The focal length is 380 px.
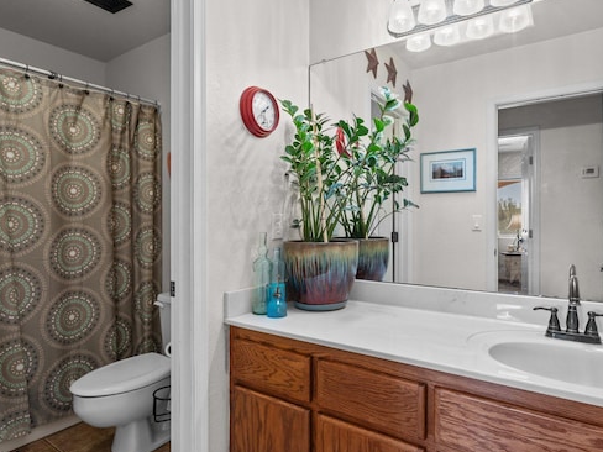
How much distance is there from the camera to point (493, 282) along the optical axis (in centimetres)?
144

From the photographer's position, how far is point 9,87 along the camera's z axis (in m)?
2.11

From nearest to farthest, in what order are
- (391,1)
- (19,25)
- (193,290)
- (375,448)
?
(375,448), (193,290), (391,1), (19,25)

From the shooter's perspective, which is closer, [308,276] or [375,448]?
[375,448]

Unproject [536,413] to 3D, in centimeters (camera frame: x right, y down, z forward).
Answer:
(54, 43, 84)

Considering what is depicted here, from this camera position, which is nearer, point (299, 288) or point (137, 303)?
point (299, 288)

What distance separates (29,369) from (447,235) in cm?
230

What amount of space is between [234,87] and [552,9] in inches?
47.6

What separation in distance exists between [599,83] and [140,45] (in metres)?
2.82

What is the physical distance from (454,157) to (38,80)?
2247 millimetres

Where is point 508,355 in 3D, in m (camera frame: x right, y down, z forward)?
(0.64, 0.40, 1.15)

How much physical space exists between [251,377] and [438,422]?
0.68 meters

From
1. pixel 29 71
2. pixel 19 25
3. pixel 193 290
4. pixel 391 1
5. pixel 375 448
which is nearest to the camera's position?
pixel 375 448

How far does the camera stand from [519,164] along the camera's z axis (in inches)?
55.2

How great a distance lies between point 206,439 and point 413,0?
1940mm

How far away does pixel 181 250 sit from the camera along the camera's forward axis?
141 centimetres

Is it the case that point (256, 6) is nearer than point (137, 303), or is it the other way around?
point (256, 6)

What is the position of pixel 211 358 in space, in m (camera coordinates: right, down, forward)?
(-0.33, 0.49, 1.45)

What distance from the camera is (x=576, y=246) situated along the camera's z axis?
1294mm

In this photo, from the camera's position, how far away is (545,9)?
132 centimetres

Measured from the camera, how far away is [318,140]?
1618 millimetres

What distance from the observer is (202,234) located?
55.3 inches

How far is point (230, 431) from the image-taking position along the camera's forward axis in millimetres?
1507
